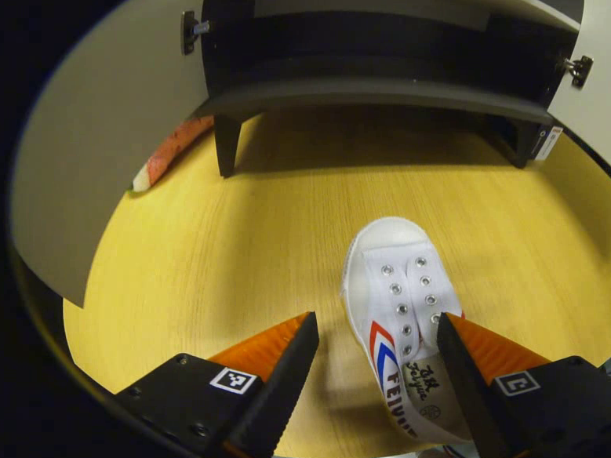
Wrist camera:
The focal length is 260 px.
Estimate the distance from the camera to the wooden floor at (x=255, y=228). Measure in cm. about 27.1 cm
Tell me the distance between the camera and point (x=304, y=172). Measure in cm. about 31.3 cm
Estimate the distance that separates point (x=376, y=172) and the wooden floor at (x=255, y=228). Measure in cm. about 16.5 cm
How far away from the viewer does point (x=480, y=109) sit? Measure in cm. about 19.2 cm
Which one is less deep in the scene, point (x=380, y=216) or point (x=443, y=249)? point (x=443, y=249)
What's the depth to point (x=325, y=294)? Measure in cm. about 21.4 cm
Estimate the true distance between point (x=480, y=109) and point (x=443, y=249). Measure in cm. about 18.2 cm
